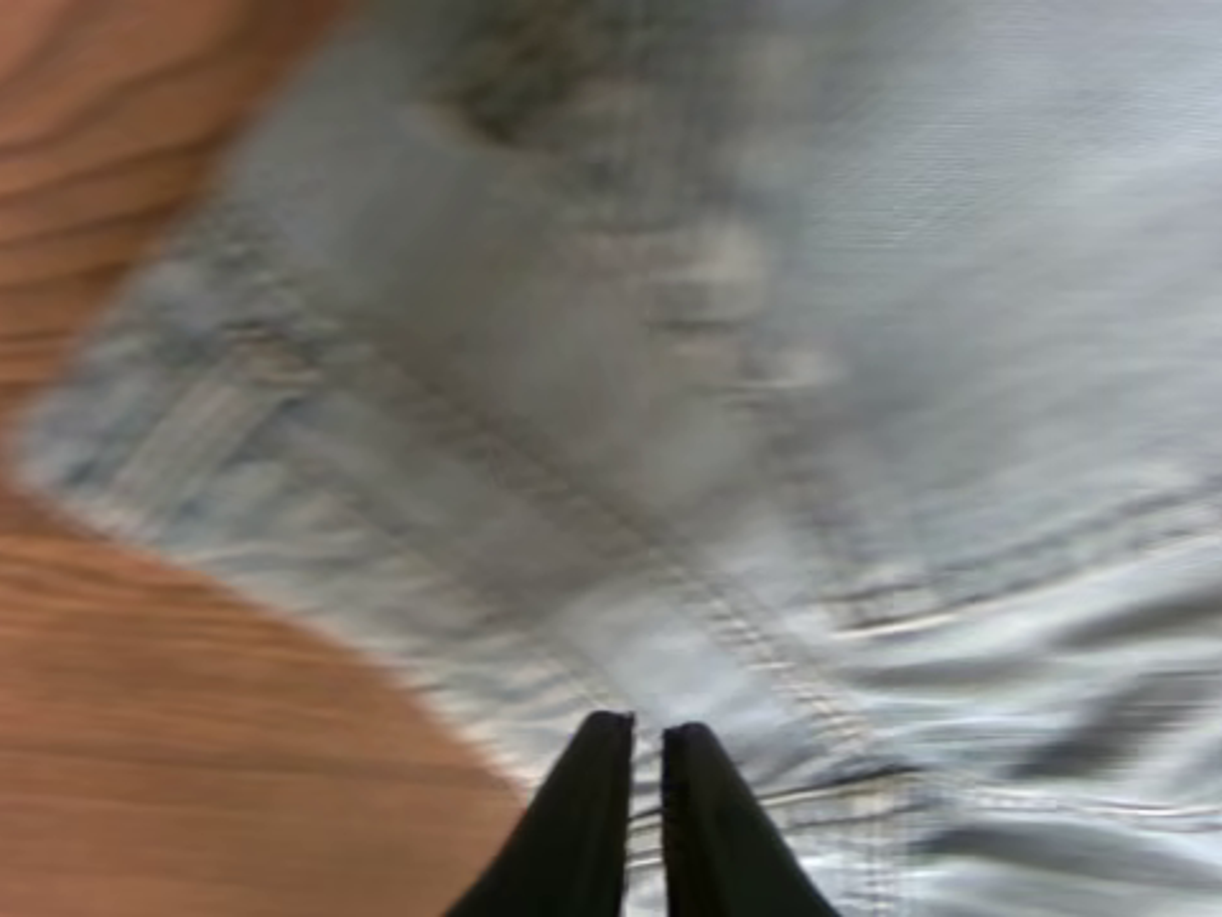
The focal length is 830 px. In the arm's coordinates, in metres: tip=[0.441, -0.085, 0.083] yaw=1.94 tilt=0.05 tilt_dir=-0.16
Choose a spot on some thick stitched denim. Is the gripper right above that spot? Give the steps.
Thick stitched denim: pixel (793, 370)
Where the gripper would land: (660, 421)
Gap right in the picture ≈ 0.026 m
Gap up in the picture ≈ 0.011 m
Picture right, in the arm's axes = (cos(yaw), sin(yaw)) = (cos(1.94), sin(1.94)) = (-0.361, 0.933)
Picture up, in the arm's axes = (-sin(yaw), cos(yaw)) = (-0.933, -0.361)
Move = gap right × picture right + gap up × picture up = 0.026 × (-0.361, 0.933) + 0.011 × (-0.933, -0.361) = (-0.020, 0.020) m
Target = tip + move = (0.441, -0.085) + (-0.020, 0.020) = (0.421, -0.065) m
Length of the move = √((-0.020)² + 0.020²) = 0.028 m
Lined up (within 0.02 m)? 0.028 ≥ 0.02, so no
